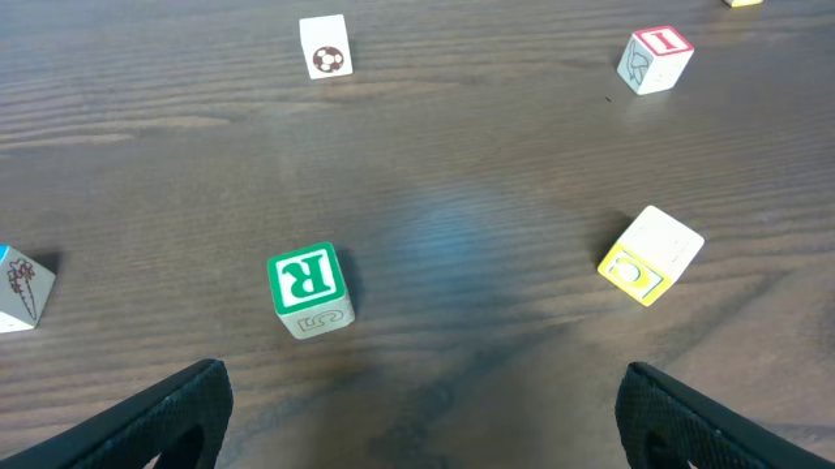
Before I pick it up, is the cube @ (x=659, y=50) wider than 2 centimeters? yes
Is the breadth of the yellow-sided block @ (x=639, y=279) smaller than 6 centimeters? yes
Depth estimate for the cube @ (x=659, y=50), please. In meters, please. I'd say 0.270 meters.
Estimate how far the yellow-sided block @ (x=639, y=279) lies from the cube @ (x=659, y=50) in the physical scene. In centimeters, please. I get 16.6 centimeters.
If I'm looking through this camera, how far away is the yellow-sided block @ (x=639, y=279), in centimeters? Estimated at 19.8 centimeters.
